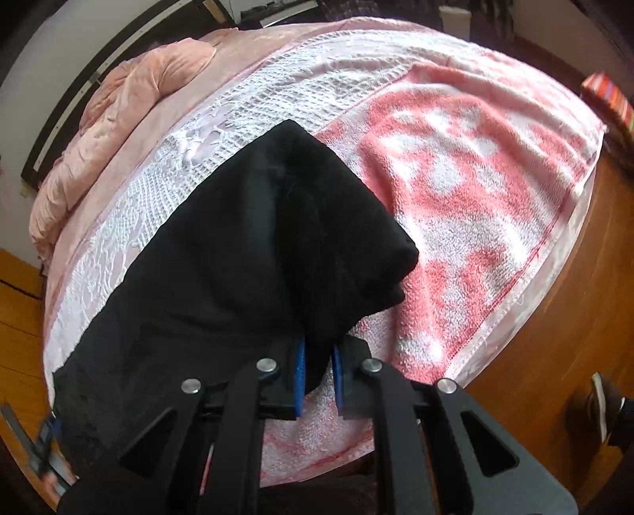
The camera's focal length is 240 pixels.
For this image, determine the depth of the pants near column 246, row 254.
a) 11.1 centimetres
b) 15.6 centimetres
b
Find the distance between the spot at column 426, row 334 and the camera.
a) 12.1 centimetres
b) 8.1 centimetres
a
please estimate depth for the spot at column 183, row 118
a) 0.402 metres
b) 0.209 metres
a
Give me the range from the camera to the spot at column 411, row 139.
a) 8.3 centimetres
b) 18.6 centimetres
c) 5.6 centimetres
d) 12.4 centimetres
b
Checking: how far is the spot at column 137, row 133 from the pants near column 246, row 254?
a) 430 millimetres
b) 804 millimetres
b
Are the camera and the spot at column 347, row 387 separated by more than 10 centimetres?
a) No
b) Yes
a
